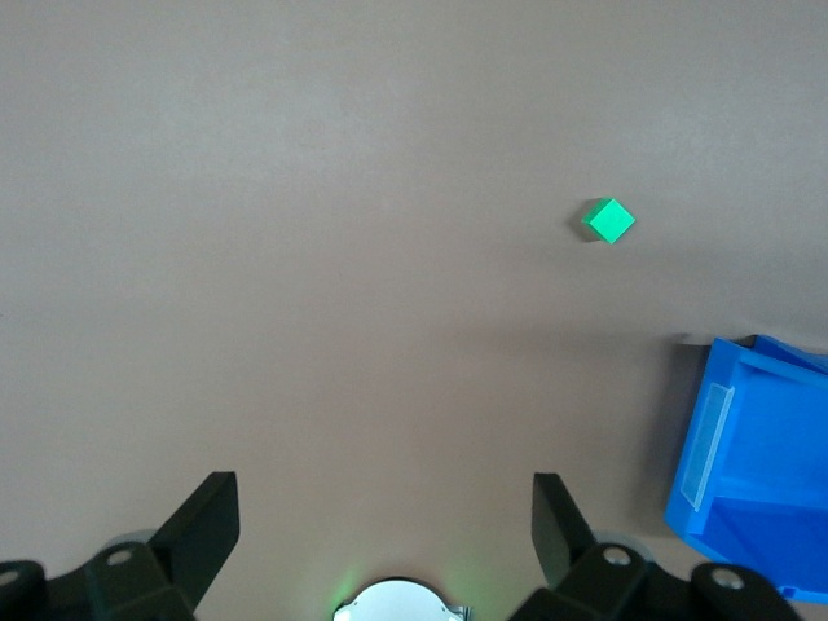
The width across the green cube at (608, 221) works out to 39 mm.
